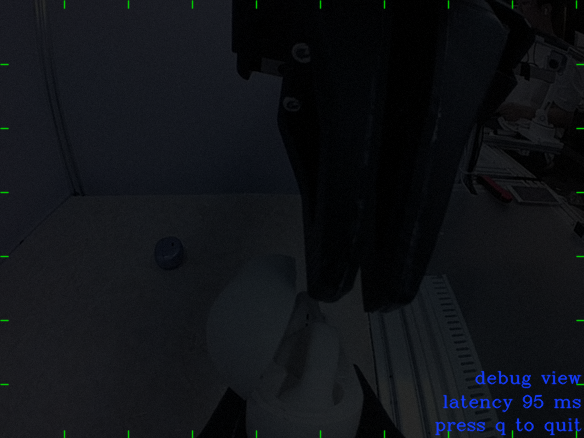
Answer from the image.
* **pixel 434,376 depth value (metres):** 0.304
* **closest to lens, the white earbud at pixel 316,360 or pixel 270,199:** white earbud at pixel 316,360
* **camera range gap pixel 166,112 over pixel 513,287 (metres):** 0.267
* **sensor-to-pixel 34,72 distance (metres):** 0.555
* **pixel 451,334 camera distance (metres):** 0.351
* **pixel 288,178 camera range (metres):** 0.743
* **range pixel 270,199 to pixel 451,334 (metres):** 0.433
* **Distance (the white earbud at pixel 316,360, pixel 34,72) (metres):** 0.899
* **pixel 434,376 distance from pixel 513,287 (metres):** 0.217
